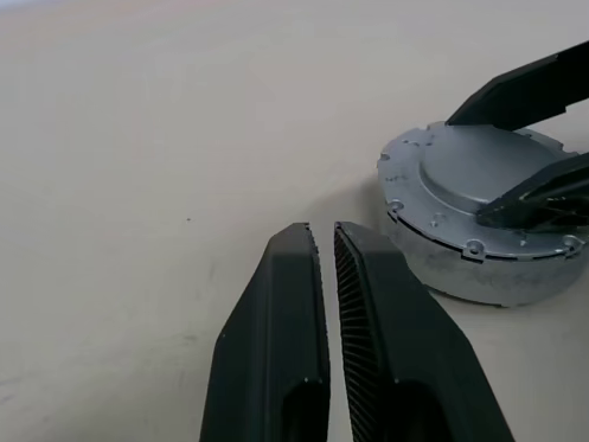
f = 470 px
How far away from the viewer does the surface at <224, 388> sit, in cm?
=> Roughly 6.2 centimetres from the viewpoint.
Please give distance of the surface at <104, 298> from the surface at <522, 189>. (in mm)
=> About 159 millimetres, straight-line.
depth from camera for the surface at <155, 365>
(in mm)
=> 161 millimetres.
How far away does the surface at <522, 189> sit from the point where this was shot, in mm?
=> Maybe 162 millimetres.
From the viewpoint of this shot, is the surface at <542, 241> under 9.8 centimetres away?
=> No
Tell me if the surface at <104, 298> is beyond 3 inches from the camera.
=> Yes
